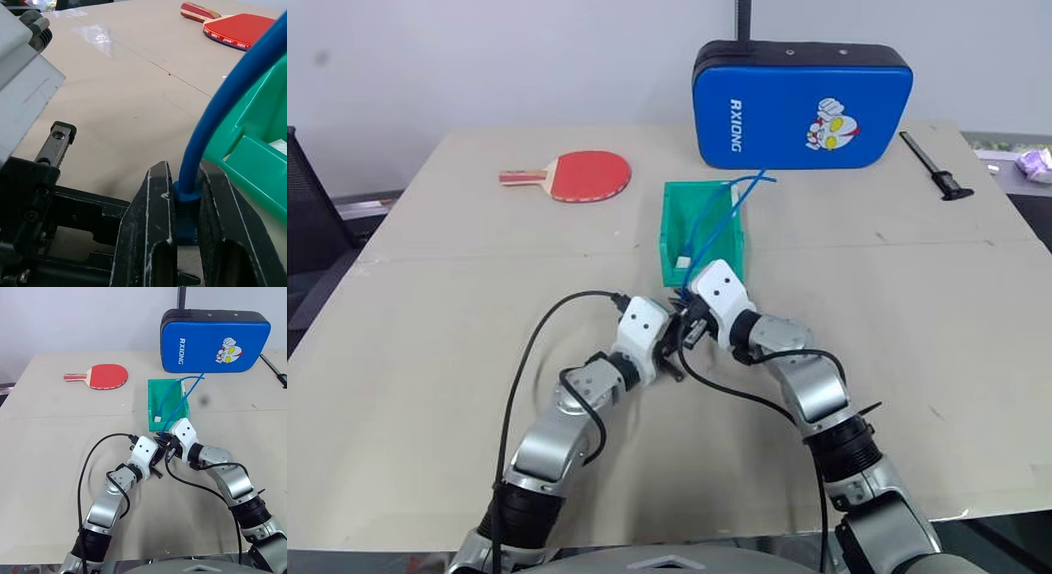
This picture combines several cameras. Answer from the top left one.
the spot at pixel (171,190) camera distance	3 inches.
less depth (the spot at pixel (111,150) vs the spot at pixel (158,182))	The spot at pixel (158,182).
distance to the spot at pixel (177,131) minus distance to the spot at pixel (94,177)	2 inches.
true distance the spot at pixel (111,150) to the spot at pixel (171,190)	5 inches.
